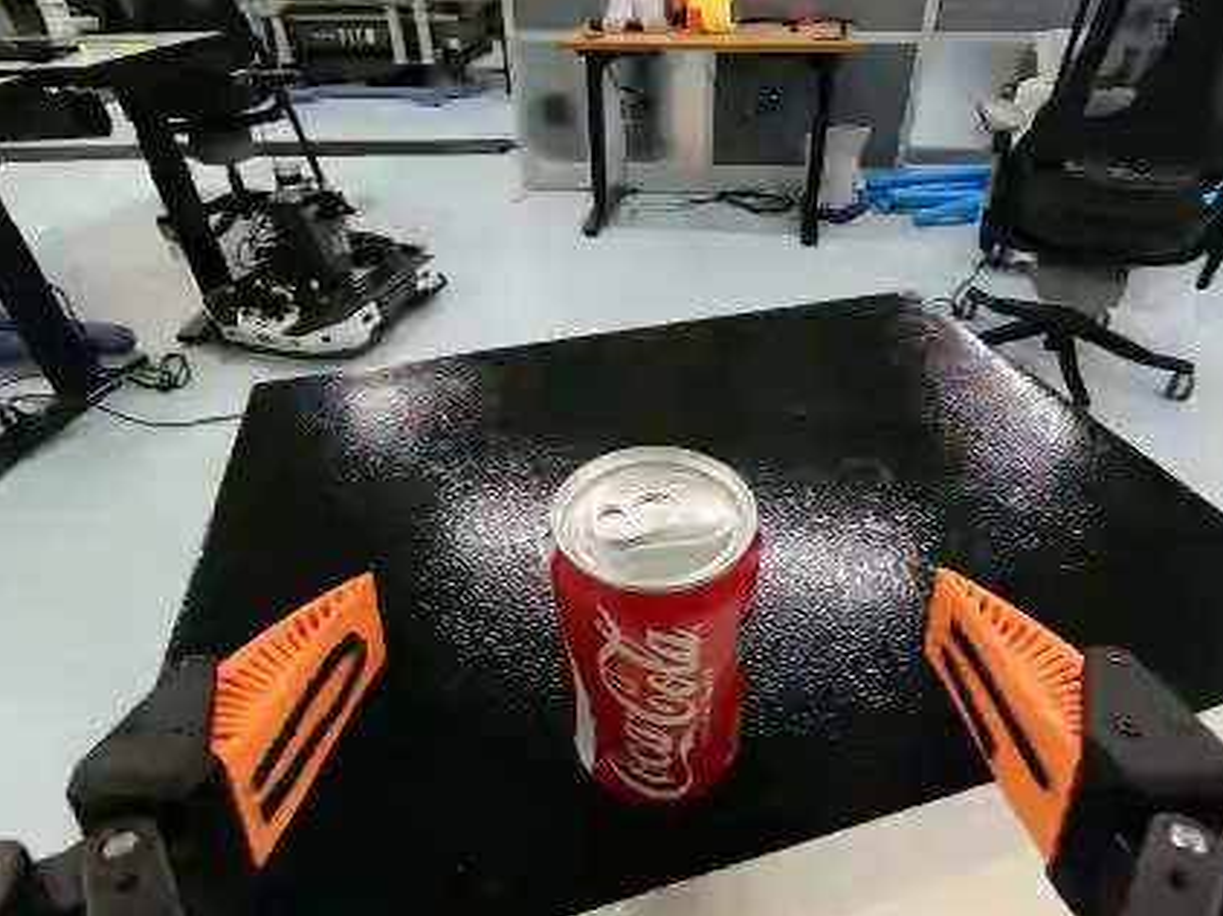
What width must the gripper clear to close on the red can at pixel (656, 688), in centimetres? roughly 5.1 centimetres
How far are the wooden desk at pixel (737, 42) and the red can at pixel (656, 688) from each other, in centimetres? roughly 252.1 centimetres
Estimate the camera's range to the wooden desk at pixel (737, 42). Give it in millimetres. roughly 2275 millimetres
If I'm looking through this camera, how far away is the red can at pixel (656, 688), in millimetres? roughly 185 millimetres
